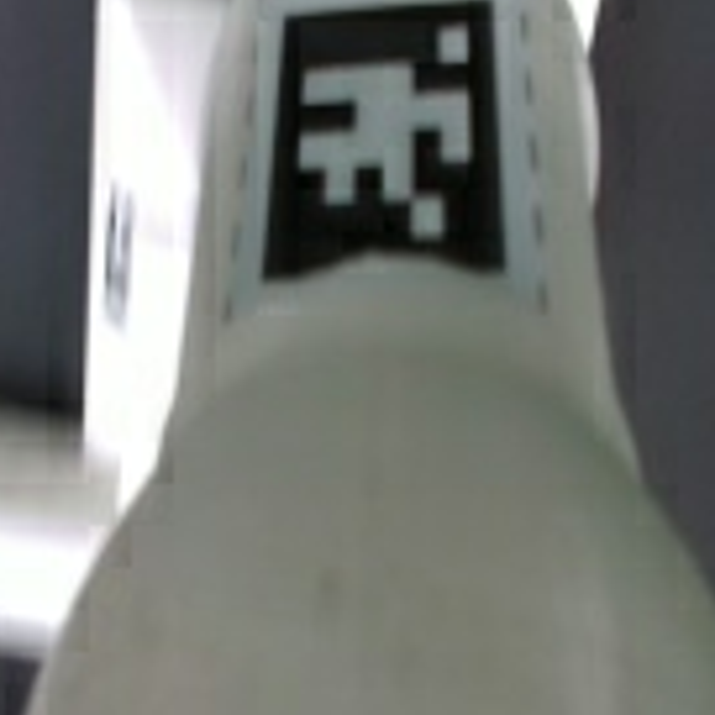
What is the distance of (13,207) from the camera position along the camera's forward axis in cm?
22.4

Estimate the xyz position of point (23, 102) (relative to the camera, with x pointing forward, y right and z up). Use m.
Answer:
(0.216, -0.088, 0.038)

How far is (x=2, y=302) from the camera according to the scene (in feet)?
0.758

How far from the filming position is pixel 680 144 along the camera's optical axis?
0.793 ft

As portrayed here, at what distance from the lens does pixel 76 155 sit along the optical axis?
0.727ft

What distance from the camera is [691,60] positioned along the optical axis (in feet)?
0.769

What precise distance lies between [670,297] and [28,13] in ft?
0.614

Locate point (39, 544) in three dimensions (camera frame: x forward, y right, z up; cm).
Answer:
(21.9, -8.6, -2.8)

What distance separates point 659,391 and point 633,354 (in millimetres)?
12

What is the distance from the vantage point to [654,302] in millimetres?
255

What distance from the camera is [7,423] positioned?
0.739ft

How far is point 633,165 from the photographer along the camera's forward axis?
0.242 meters

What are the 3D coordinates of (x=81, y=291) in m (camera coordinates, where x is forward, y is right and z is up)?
(0.233, -0.079, 0.011)

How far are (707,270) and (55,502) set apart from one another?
19.1cm

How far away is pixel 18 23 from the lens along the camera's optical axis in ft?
0.690
